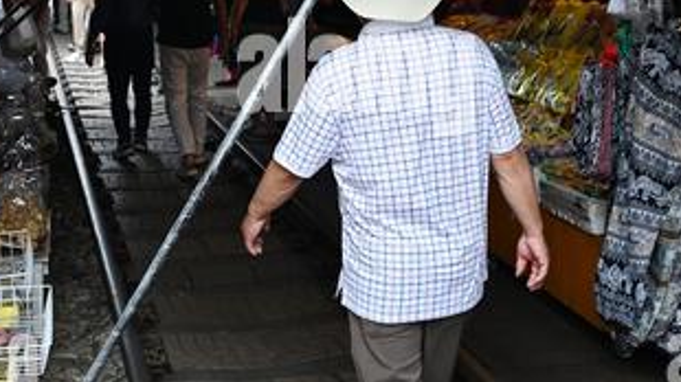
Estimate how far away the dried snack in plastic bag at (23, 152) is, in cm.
711.3
